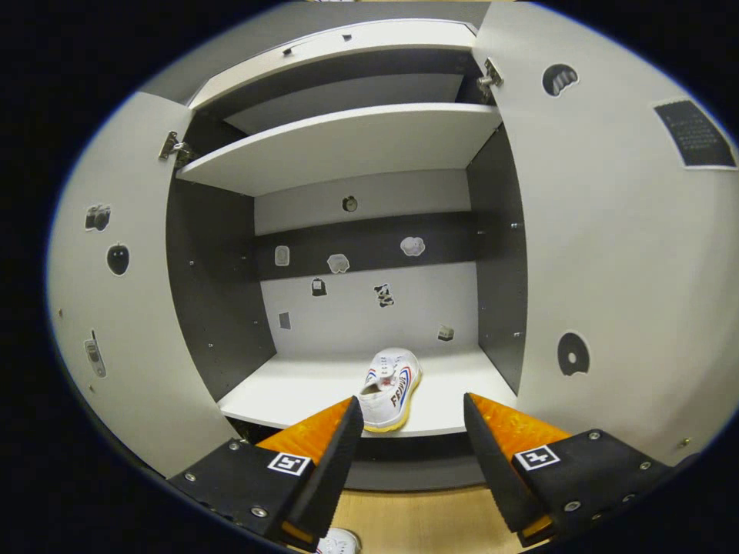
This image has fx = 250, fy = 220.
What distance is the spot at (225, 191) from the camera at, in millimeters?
I'd estimate 422 mm.
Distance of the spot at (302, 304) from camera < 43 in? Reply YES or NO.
YES
